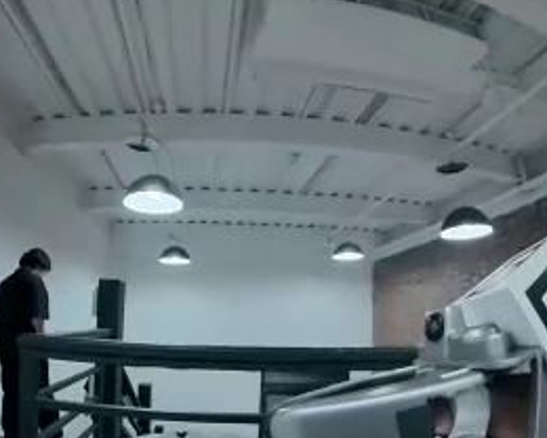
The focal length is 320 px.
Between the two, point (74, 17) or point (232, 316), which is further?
point (232, 316)

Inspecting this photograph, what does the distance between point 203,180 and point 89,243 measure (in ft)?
6.818

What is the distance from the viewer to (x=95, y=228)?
465.8 cm

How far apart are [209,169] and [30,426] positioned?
374.1cm

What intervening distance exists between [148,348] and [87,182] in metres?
4.060

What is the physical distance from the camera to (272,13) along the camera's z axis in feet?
5.579

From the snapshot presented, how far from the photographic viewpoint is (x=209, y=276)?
18.696ft

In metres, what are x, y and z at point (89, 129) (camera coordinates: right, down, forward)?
(-1.689, -0.932, 2.706)

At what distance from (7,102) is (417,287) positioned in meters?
6.360

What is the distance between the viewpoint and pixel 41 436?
2.427ft

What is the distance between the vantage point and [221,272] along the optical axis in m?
5.787

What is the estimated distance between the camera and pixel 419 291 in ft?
18.247

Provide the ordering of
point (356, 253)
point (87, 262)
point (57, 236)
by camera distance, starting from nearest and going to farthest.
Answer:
point (57, 236) → point (87, 262) → point (356, 253)

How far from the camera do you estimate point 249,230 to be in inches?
243.93

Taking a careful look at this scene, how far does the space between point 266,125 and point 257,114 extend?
5.44 inches

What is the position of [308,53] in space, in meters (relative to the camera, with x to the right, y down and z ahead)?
(0.251, -1.028, 2.008)

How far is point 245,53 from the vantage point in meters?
2.389

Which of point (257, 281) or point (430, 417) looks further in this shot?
point (257, 281)

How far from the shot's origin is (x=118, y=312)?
1813mm

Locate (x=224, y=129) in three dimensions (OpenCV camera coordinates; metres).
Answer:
(-0.433, -0.841, 2.978)

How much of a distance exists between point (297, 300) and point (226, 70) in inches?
177.53

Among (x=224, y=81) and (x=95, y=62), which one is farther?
(x=224, y=81)

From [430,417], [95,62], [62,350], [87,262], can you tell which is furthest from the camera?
[87,262]
